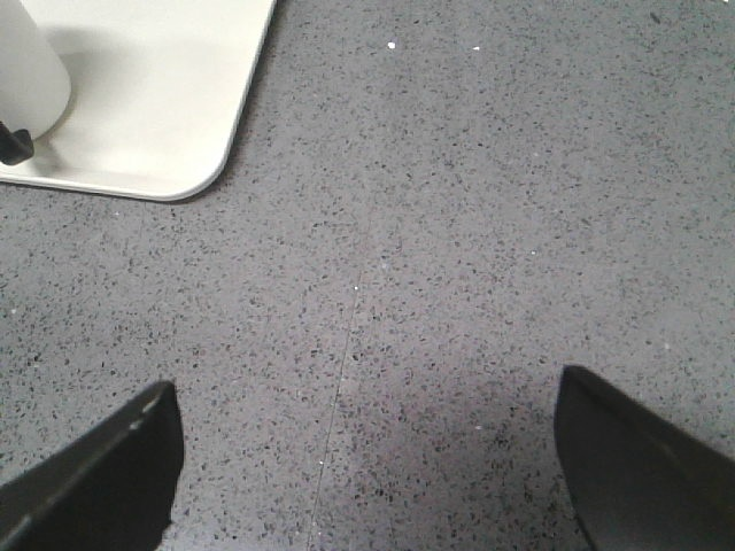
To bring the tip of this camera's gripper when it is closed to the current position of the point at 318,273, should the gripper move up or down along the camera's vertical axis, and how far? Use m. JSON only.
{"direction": "up", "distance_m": 0.026}

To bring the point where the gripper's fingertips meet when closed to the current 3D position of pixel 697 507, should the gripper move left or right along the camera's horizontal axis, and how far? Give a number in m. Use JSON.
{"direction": "right", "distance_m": 0.040}

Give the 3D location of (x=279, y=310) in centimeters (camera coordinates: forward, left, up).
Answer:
(31.1, 5.1, -2.6)

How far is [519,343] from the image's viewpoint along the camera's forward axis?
292 mm

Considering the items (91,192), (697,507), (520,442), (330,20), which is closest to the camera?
(697,507)

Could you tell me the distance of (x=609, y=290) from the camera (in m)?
0.301

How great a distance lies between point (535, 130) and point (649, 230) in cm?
9.0

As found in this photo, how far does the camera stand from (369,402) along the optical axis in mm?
285

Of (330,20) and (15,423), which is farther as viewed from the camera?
(330,20)

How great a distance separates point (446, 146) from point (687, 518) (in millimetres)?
298

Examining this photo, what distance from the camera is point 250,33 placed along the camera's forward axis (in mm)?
404

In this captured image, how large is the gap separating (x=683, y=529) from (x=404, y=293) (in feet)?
0.781

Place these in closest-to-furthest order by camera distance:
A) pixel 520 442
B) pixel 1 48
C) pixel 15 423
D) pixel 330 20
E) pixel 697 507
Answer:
pixel 697 507 < pixel 520 442 < pixel 15 423 < pixel 1 48 < pixel 330 20

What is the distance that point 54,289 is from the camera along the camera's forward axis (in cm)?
32.8

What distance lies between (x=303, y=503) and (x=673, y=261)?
0.229 meters

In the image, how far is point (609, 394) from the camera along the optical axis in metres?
0.101

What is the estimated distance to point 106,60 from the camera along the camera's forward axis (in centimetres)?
40.4

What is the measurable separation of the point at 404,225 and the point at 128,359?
0.170 m

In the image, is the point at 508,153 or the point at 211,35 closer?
the point at 508,153

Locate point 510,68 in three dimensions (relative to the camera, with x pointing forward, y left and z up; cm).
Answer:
(37.4, -9.2, 12.9)

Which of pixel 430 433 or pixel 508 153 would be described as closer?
pixel 430 433

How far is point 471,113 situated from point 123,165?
225mm

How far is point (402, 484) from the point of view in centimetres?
26.7

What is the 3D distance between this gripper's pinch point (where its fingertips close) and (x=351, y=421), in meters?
0.172

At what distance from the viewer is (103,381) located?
0.301 m

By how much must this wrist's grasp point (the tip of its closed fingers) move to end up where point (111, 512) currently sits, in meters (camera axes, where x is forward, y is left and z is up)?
(-0.031, 0.040, -0.006)

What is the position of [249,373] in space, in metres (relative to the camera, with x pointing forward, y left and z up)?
(0.297, 0.064, -0.058)
